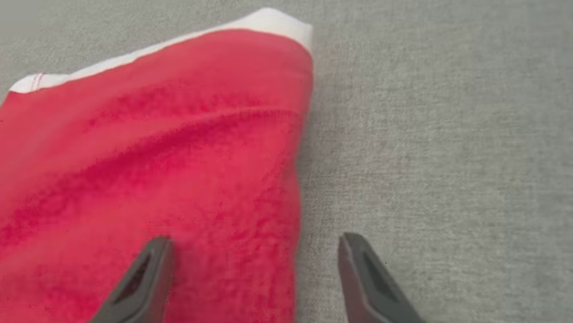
Q: Find the depth of the folded garment at column 94, row 211. (in m) Round it. Digits only.
A: 0.11
Q: Point column 86, row 199 is how far from the camera (m)? Round it. Digits only.
A: 0.11
Q: i need the depth for point column 353, row 17
(in m) Round it. Digits only.
A: 0.20
Q: Point column 130, row 142 or point column 468, row 101: which one is farther away from the camera?
A: point column 468, row 101
Q: What's the distance between the folded garment at column 94, row 211 and point column 267, row 310 (m)? Round it. Digits only.
A: 0.06
Q: Depth comparison between point column 267, row 310 and point column 416, row 213: which is farther?
A: point column 416, row 213
